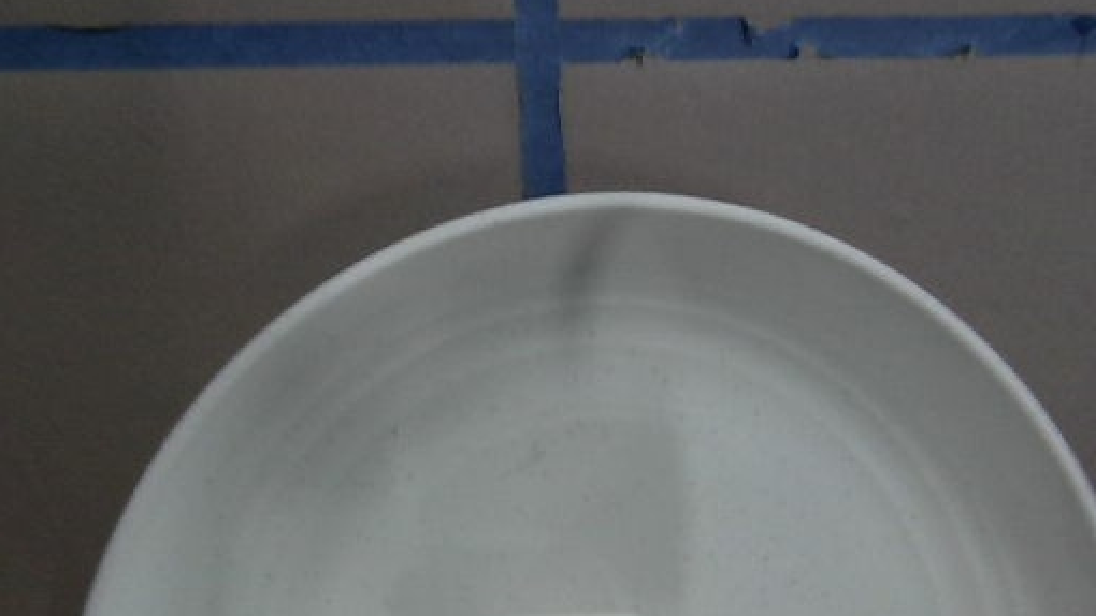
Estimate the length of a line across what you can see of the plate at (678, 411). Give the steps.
Actual size ≈ 17.8 cm
Edge pixels: (145, 477), (1082, 477)
Size in pixels = 1082 - 145 = 937 px
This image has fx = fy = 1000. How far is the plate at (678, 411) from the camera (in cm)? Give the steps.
Distance from the camera = focal length * actual size / size in pixels = 1000 * 17.8 / 937 = 19.0 cm
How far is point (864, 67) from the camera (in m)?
0.23
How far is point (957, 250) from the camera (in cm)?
22.5
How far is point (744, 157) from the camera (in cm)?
22.3
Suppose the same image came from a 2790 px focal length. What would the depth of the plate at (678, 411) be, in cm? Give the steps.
Distance from the camera = focal length * actual size / size in pixels = 2790 * 17.8 / 937 = 53.0 cm
